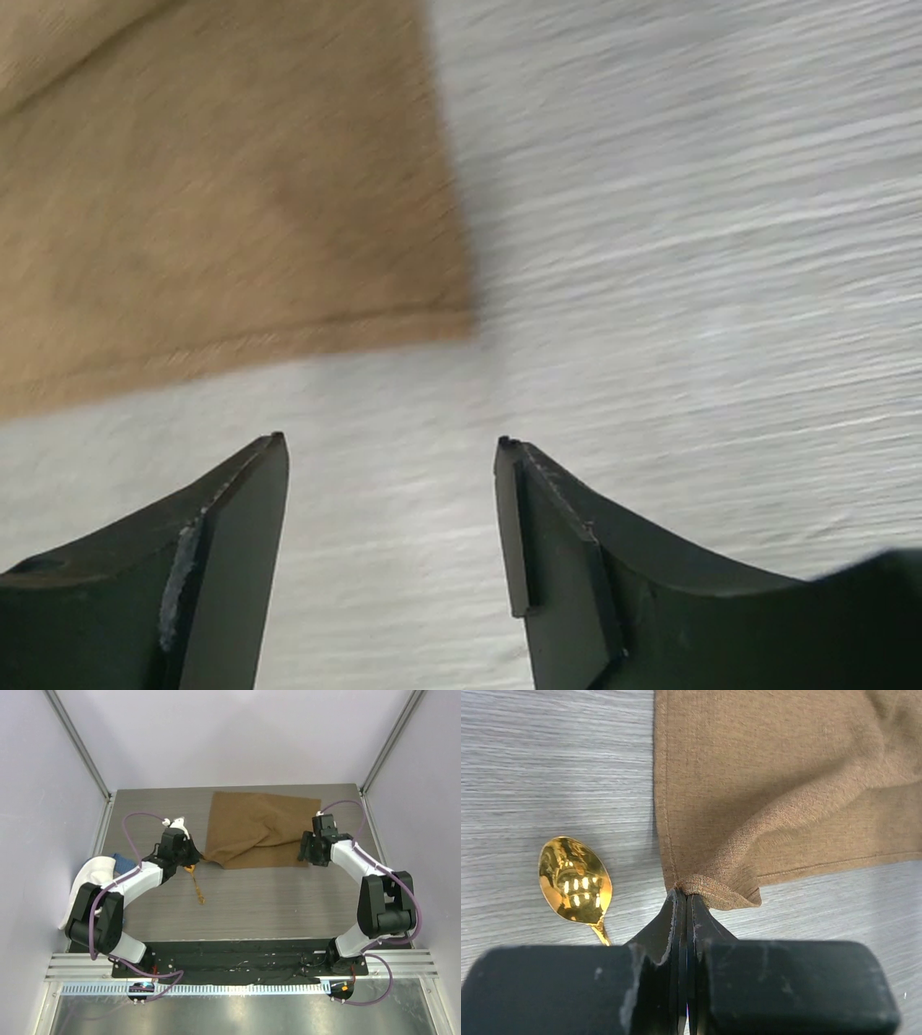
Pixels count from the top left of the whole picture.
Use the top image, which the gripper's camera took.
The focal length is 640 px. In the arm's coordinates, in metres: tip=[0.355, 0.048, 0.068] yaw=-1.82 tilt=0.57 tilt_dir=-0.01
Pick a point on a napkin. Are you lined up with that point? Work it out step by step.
Napkin: pixel (159, 201)
Spot straight below the gripper: (420, 381)
Gap right in the picture: about -0.079 m
Gap up in the picture: about 0.054 m
Picture right, in the arm's axes = (cos(yaw), sin(yaw)) = (cos(-1.82), sin(-1.82)) = (-0.247, -0.969)
Picture up, in the arm's axes = (-sin(yaw), cos(yaw)) = (0.969, -0.247)
Move = gap right * picture right + gap up * picture up = -0.079 * (-0.247, -0.969) + 0.054 * (0.969, -0.247) = (0.072, 0.063) m
Goal = tip + move = (0.355, 0.048) + (0.072, 0.063) = (0.427, 0.111) m
Length of the move = sqrt(0.072^2 + 0.063^2) = 0.096 m
Lined up (within 0.02 m)? 0.096 >= 0.02, so no
